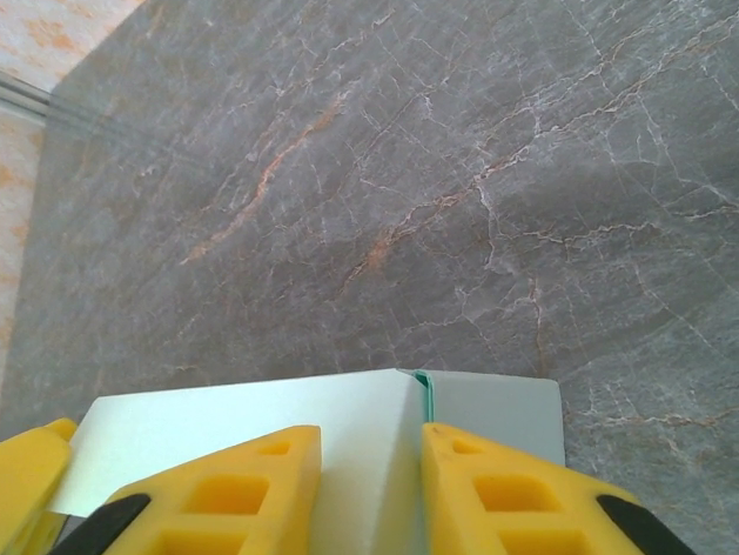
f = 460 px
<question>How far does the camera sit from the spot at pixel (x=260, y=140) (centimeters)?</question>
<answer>around 31.9 cm</answer>
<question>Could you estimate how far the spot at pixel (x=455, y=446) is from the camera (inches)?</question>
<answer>around 3.2 in</answer>
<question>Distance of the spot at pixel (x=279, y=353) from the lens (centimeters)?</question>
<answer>around 27.1 cm</answer>
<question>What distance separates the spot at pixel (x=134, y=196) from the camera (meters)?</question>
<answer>around 0.419 m</answer>
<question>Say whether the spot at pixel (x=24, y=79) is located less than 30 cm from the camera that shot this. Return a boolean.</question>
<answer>false</answer>
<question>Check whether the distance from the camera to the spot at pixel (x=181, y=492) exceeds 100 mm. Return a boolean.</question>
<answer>false</answer>
